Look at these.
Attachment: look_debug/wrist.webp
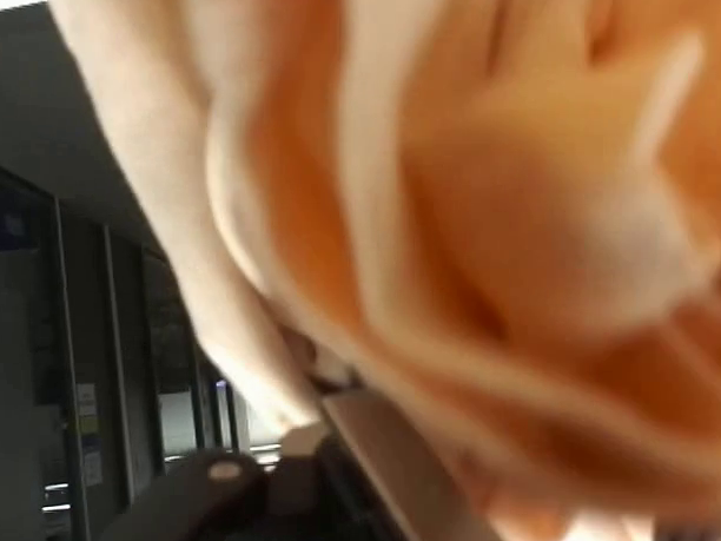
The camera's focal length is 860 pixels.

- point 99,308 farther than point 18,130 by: 1.10 m.
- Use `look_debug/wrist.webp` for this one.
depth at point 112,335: 4.75 m.
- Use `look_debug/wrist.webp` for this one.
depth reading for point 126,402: 4.78 m.
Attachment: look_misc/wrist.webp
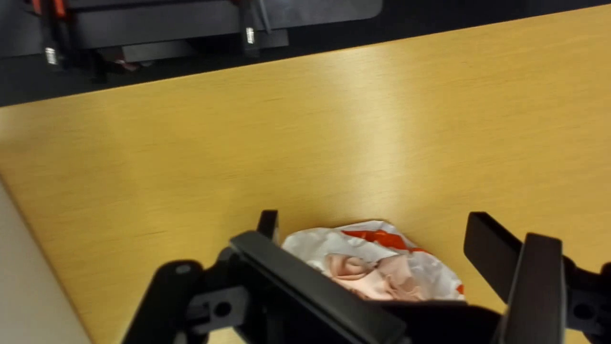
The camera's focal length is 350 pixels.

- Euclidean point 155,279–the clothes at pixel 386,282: 0.39 m.
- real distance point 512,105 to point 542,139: 0.08 m.
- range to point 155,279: 0.10 m.
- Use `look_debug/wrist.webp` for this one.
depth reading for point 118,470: 4.59 m.
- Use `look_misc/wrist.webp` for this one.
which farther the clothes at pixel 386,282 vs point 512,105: Point 512,105.
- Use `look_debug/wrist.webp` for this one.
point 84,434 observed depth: 4.33 m.
